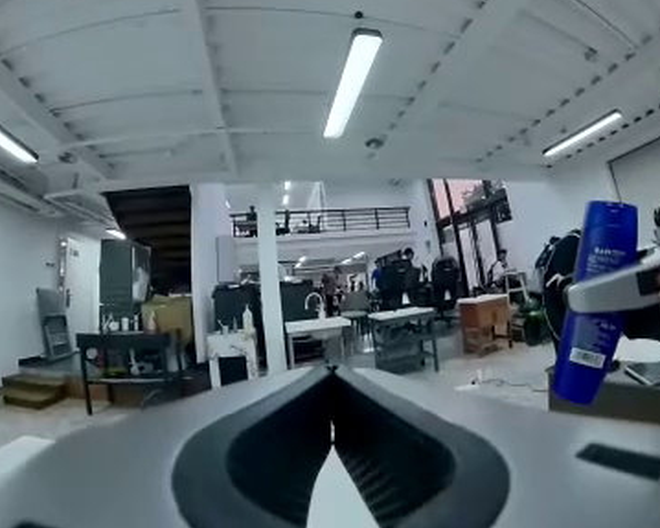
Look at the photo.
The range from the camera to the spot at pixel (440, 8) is 135 cm.
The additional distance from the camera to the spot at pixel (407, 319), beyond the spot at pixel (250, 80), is 132 cm.
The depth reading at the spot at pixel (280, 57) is 175 cm.
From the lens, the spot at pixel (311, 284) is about 344 cm away.
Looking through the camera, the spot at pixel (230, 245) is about 441 cm away.
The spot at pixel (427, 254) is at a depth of 486 cm.
